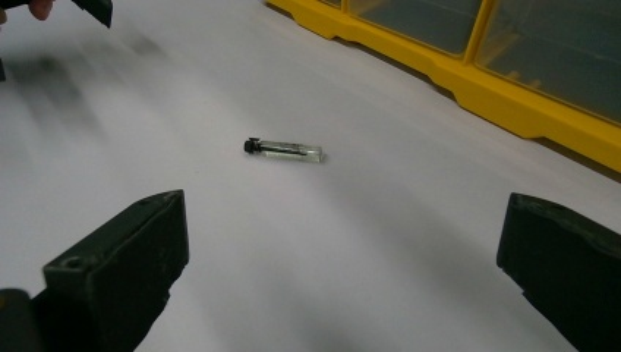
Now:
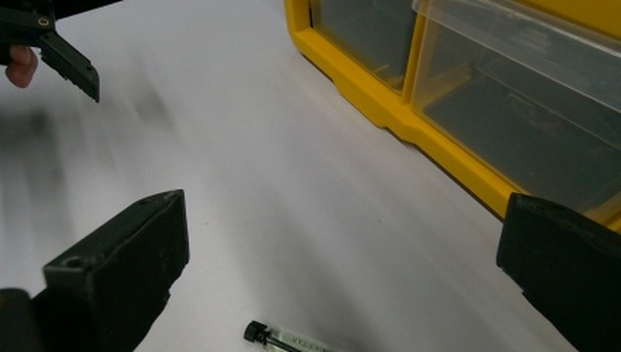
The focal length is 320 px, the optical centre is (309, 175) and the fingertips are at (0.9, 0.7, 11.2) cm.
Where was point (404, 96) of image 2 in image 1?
[343, 8]
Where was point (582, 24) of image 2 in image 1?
out of view
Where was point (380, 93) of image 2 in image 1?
[325, 9]
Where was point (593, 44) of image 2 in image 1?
out of view
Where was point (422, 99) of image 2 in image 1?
[356, 7]
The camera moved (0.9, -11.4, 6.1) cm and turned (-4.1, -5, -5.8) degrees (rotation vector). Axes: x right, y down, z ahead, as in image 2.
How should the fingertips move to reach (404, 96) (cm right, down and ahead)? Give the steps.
In image 1: (343, 8)
Lens distortion: small
With the camera's turn undone = (343, 8) rotated by (4.1, 5, 5.8) degrees = (393, -19)
Shift in y = -19 − 96 = -115 px
Pixels from centre = -19 − 175 = -194 px
Depth = (focal length × move down − pixels from centre × move ahead) ÷ shift = (320 × (-11.4) − (-194) × 6.1) ÷ (-115) = (-3648 − (-1183.4)) ÷ (-115) = -2464.6 ÷ (-115) = 21.4 cm
Right of the camera = (x − centre x) × depth ÷ focal length = (404 − 309) × 21.4 ÷ 320 = 6.4 cm
Down from the camera = (y − centre y) × depth ÷ focal length = (96 − 175) × 21.4 ÷ 320 = -5.3 cm
From the fingertips = (right, down, depth) − fingertips = (6.4, -5.3, 21.4) − (0.9, 0.7, 11.2) = (5.5, -6.0, 10.2) cm
Would closing now pinch that exact spot? no
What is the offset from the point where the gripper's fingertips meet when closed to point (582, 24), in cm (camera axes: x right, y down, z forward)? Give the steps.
In image 1: out of view, so can't triangulate
Depth ≈ 10.4 cm
Right of the camera = (x − centre x) × depth ÷ focal length = (582 − 309) × 10.4 ÷ 320 = 8.9 cm
Down from the camera = (y − centre y) × depth ÷ focal length = (24 − 175) × 10.4 ÷ 320 = -4.9 cm
From the fingertips = (right, down, depth) − fingertips = (8.9, -4.9, 10.4) − (0.9, 0.7, 11.2) = (8.0, -5.6, -0.8) cm
Would closing now pinch that exact spot? no
